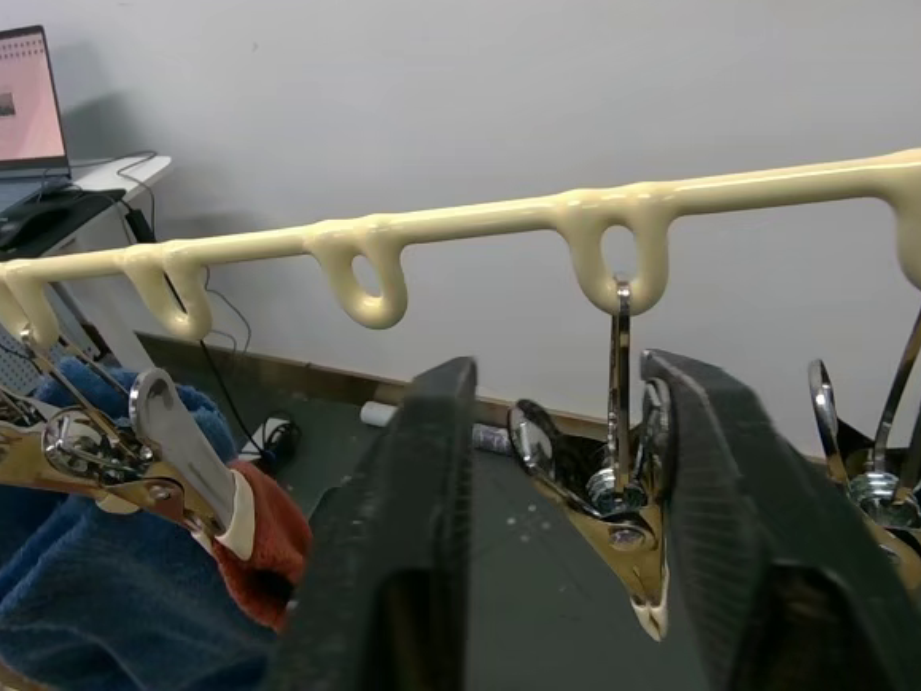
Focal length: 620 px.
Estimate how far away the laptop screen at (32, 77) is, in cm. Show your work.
Real size ≈ 22.3 cm
Endpoints: (32, 26), (32, 169)
Size in pixels = 169 - 26 = 143 px
Depth = focal length × real size / size in pixels = 620 × 22.3 / 143 = 96.7 cm
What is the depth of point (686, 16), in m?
0.696
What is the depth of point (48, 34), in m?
1.018
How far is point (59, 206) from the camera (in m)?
0.899
